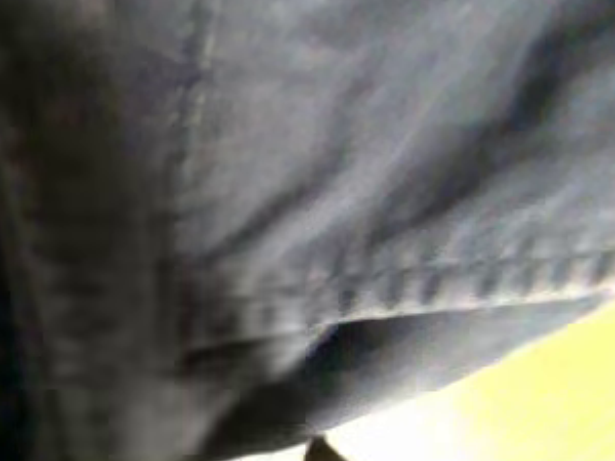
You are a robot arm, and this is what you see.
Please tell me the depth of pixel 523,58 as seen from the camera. 13.2 centimetres.
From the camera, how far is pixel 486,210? 13.3 centimetres.
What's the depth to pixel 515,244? 13.7 centimetres.
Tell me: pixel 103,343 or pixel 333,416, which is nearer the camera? Pixel 103,343.
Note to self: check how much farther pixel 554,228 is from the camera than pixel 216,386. 3.1 centimetres.
